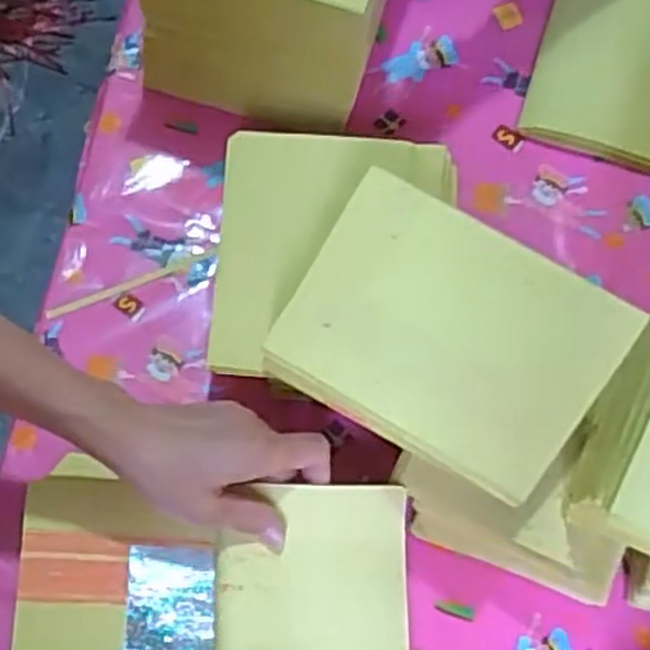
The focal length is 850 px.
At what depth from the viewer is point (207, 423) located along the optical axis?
1.544ft

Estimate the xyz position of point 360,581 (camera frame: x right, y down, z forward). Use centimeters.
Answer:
(2.1, 15.3, 50.7)

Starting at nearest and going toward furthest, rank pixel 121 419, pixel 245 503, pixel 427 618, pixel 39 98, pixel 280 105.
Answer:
pixel 121 419 → pixel 245 503 → pixel 427 618 → pixel 280 105 → pixel 39 98

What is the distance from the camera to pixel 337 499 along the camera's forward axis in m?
0.513

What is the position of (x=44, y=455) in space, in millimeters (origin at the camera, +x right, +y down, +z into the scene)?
(-196, 91, 572)

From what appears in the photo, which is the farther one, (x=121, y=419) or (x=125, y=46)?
(x=125, y=46)

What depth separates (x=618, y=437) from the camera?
1.551ft

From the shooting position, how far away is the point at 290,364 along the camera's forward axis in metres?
0.475

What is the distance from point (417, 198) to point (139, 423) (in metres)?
0.191

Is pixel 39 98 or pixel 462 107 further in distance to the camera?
pixel 39 98

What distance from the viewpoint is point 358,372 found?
0.468 meters

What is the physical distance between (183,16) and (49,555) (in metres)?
0.361

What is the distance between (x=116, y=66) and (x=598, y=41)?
371mm

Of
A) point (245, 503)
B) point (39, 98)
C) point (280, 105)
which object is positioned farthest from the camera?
point (39, 98)

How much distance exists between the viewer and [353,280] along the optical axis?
18.38 inches

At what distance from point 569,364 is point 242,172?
0.815ft

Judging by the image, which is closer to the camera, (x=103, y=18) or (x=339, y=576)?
(x=339, y=576)

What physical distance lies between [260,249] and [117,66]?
22.5 cm

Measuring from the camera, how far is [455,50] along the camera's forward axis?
0.690 m

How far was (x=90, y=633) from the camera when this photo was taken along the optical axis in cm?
48.6

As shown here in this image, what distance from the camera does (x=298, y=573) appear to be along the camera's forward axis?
50.4 cm

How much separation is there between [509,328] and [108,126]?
13.86 inches

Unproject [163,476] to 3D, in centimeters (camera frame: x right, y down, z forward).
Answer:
(-8.9, 8.3, 45.5)
